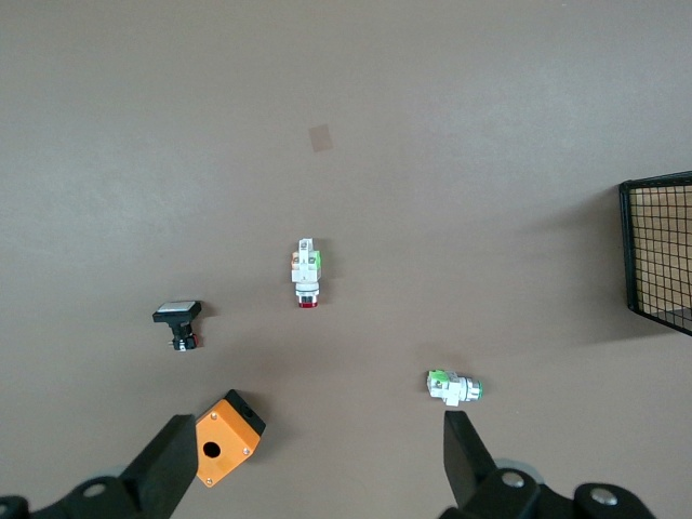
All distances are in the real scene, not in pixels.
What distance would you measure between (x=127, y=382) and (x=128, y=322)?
0.279 ft

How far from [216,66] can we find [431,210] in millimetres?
311

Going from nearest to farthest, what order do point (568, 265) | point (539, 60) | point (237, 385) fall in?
point (539, 60), point (568, 265), point (237, 385)

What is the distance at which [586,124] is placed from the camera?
0.482m

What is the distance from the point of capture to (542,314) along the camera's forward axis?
0.519m

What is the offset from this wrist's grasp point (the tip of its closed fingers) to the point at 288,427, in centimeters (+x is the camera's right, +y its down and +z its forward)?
(-7.2, 15.9, 40.0)

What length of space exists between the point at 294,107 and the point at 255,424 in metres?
0.402

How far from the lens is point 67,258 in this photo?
0.549 metres

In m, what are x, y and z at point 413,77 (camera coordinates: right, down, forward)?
(0.075, -0.218, 0.487)

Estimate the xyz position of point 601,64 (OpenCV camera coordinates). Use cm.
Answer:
(28.7, -22.7, 47.2)

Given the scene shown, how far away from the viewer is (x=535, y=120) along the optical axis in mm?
485

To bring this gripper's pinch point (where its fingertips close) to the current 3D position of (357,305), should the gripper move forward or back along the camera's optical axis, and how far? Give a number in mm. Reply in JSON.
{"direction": "forward", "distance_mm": 369}

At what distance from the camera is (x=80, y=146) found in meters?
0.524

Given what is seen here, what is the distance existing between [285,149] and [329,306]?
201 mm

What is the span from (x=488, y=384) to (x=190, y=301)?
400 millimetres

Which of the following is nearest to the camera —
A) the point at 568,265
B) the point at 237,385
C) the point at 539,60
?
the point at 539,60

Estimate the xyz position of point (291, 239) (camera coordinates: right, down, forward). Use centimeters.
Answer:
(-7.3, -3.1, 52.6)

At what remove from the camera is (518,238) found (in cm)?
50.7

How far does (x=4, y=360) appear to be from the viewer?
0.577 m

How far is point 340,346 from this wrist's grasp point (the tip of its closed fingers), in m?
0.381

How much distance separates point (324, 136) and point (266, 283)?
0.645ft

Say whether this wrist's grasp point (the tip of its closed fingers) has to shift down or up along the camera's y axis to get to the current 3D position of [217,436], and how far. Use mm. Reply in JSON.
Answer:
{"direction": "down", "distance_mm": 145}

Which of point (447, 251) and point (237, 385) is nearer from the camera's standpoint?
point (447, 251)

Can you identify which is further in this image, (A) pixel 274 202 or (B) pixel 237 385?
(B) pixel 237 385

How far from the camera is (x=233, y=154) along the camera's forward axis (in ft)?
1.686

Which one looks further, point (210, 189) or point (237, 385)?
point (237, 385)

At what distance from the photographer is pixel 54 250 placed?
1.797ft
